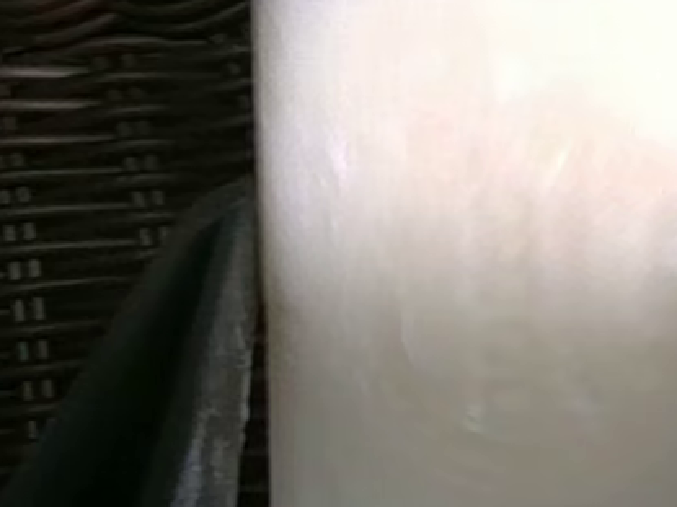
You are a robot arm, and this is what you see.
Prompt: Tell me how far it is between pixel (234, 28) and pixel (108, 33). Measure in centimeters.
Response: 2.1 centimeters

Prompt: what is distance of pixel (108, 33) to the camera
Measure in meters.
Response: 0.180 meters

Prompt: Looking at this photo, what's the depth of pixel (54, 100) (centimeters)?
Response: 18.3 centimeters

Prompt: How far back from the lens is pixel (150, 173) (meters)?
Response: 0.181 meters

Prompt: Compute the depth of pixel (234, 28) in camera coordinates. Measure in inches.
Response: 7.1 inches

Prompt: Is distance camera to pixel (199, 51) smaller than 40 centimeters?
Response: Yep

